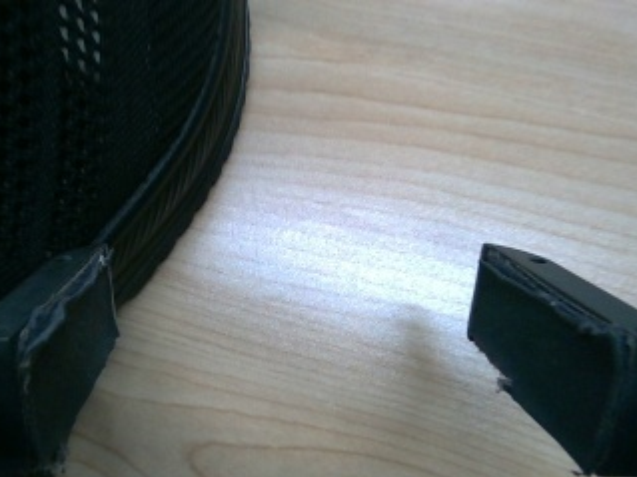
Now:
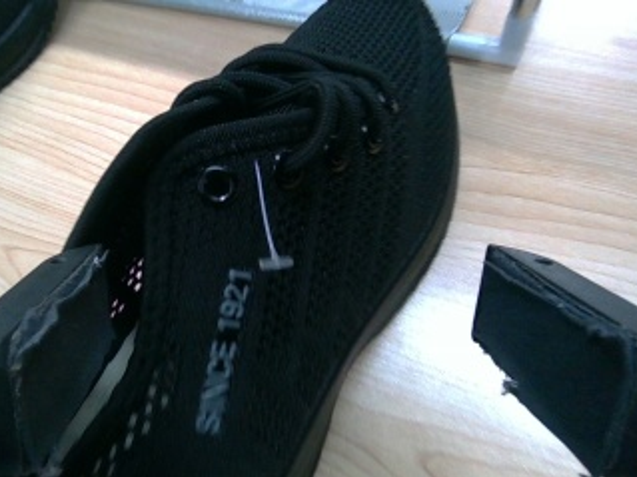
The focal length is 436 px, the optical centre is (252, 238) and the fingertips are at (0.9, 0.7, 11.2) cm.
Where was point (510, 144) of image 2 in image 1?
[317, 25]
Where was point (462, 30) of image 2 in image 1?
out of view
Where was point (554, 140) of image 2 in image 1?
[368, 17]
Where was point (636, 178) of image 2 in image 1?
[455, 60]
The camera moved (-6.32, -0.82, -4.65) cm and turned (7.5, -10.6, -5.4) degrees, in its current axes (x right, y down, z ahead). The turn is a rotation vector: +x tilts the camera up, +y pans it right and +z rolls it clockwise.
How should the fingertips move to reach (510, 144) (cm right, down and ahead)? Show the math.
In image 1: (317, 25)
Lens distortion: small
With the camera's turn undone = (317, 25) rotated by (-7.5, 10.6, 5.4) degrees = (414, 94)
Disparity in x = 414 − 510 = -96 px
Pixels from centre = 414 − 252 = 162 px
Depth = (focal length × move right − pixels from centre × move ahead) / disparity = (436 × (-6.32) − 162 × (-4.65)) / (-96) = (-2755.52 − (-753.3)) / (-96) = -2002.22 / (-96) = 20.9 cm
Right of the camera ≈ 12.5 cm
Down from the camera ≈ -4.6 cm
From the fingertips = (right, down, depth) − fingertips = (12.5, -4.6, 20.9) − (0.9, 0.7, 11.2) = (11.6, -5.3, 9.7) cm
Between the fingers? no
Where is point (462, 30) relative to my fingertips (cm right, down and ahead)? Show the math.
In image 1: out of view, so can't triangulate
Depth ≈ 24.3 cm
Right of the camera = (x − centre x) × depth / focal length = (462 − 252) × 24.3 / 436 = 11.7 cm
Down from the camera = (y − centre y) × depth / focal length = (30 − 238) × 24.3 / 436 = -11.6 cm
From the fingertips = (right, down, depth) − fingertips = (11.7, -11.6, 24.3) − (0.9, 0.7, 11.2) = (10.8, -12.3, 13.1) cm
Between the fingers? no
